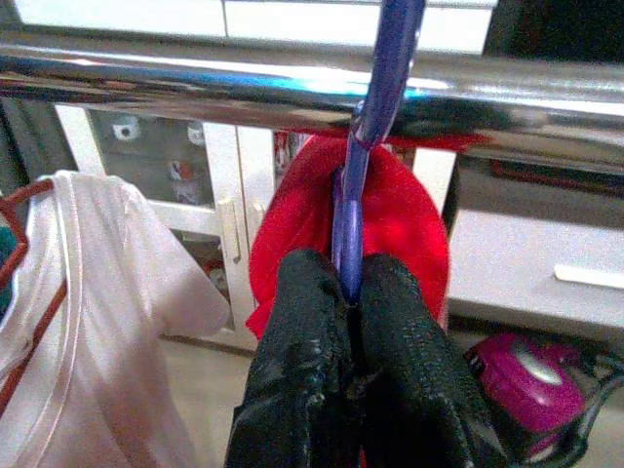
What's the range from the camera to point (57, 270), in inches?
12.3 inches.
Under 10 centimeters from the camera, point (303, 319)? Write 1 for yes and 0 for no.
1
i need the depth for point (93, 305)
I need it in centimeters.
34.8 centimeters.
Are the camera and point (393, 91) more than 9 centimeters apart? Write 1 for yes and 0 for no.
0
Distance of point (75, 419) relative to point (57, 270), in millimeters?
125 millimeters.
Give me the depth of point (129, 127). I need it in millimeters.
874 millimeters.
